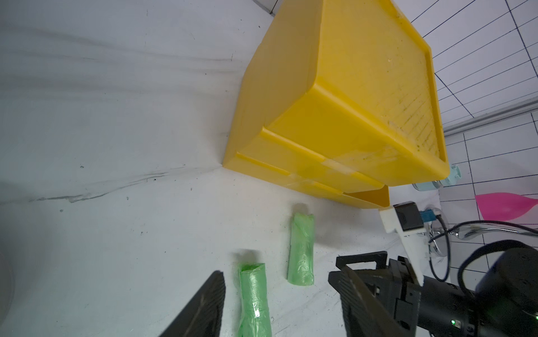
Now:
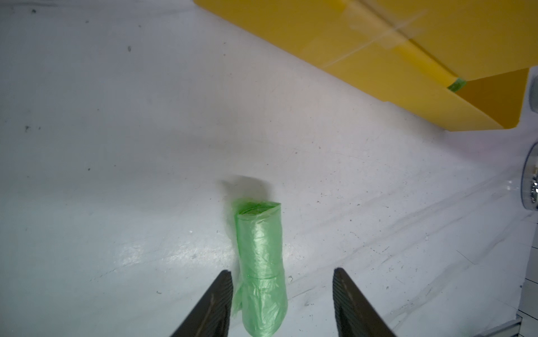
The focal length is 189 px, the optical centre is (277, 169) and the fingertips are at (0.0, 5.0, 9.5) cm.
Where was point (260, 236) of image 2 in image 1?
[255, 283]
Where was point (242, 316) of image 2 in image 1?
out of view
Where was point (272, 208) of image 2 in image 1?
[260, 265]
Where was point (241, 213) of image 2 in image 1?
[243, 270]
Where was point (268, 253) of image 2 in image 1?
[259, 293]
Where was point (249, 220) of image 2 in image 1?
[249, 273]
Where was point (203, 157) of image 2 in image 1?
[222, 240]
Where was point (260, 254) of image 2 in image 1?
[255, 294]
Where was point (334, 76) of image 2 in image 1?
[289, 188]
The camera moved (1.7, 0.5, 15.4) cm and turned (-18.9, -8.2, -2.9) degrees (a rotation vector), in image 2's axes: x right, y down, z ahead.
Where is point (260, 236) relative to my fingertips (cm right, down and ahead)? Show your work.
In image 1: (255, 283)
Lens distortion: small, but non-square pixels can throw off triangulation
Depth by eye ≈ 14.7 cm
Right of the camera ≈ -1.3 cm
Down from the camera ≈ 4.9 cm
From the fingertips = (right, down, depth) - fingertips = (-1.3, 4.9, 14.7) - (0.0, 5.0, 9.5) = (-1.3, -0.1, 5.2) cm
If I closed now, would that point be between the fingertips? no
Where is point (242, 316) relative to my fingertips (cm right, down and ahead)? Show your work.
In image 1: out of view, so can't triangulate
Depth by eye ≈ 16.7 cm
Right of the camera ≈ -3.2 cm
Down from the camera ≈ 12.2 cm
From the fingertips = (right, down, depth) - fingertips = (-3.2, 12.2, 16.7) - (0.0, 5.0, 9.5) = (-3.2, 7.2, 7.2) cm
If I closed now, would that point be between the fingertips? no
